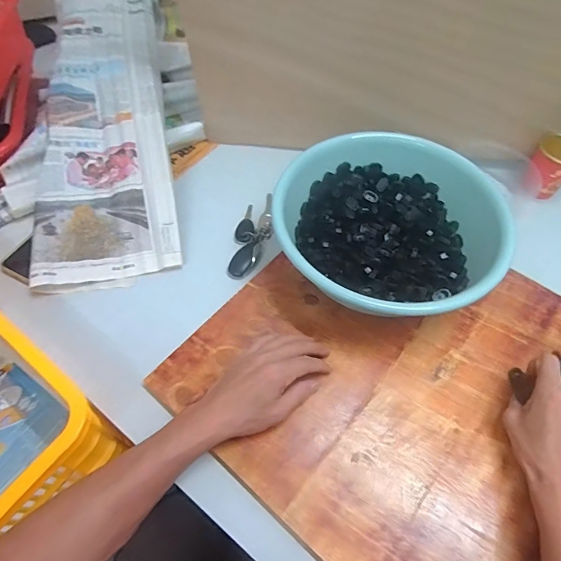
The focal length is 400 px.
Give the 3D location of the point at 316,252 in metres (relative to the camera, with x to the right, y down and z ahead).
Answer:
(0.049, -0.039, 0.549)

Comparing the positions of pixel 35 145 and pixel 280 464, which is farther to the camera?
pixel 35 145

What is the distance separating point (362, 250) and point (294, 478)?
31.1 centimetres

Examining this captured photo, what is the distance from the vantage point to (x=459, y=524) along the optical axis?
407mm

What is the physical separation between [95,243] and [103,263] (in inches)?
1.42

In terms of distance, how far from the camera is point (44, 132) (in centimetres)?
66.4

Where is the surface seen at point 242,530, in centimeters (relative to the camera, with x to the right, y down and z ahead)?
(-4.2, 27.5, 44.1)

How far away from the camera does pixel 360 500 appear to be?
0.421m

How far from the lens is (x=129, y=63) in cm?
68.8

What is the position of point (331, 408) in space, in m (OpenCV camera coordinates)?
(0.060, 0.151, 0.471)

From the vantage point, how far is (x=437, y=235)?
58.8 centimetres

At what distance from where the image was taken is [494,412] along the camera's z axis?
0.465 meters

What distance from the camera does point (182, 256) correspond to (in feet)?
1.959

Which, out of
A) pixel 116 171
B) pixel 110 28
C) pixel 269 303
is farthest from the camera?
pixel 110 28

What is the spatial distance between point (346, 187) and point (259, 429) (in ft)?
1.232

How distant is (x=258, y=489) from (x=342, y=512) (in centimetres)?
9.0

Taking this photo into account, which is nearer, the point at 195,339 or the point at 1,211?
the point at 195,339

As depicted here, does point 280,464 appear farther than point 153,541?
No

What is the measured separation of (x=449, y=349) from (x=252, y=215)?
356 mm

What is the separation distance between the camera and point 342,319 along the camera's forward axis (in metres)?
0.542

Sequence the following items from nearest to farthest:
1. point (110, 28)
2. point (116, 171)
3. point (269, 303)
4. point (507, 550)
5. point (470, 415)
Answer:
point (507, 550) → point (470, 415) → point (269, 303) → point (116, 171) → point (110, 28)

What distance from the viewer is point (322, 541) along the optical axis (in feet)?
1.318

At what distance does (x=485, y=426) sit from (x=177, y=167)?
629mm
